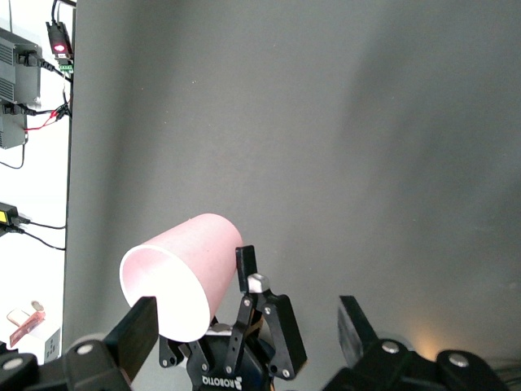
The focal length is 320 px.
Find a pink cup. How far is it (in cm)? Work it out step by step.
Position in the image: (205, 270)
Opposite edges: (134, 247), (225, 292)
Size in pixels = sqrt((225 - 134)**2 + (292 - 247)**2) = 102 px
True size ~ 7.6 cm
Distance = focal length * true size / size in pixels = 320 * 7.6 / 102 = 23.8 cm
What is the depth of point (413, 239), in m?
0.61
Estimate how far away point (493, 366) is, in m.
0.69
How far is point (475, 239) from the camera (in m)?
0.59
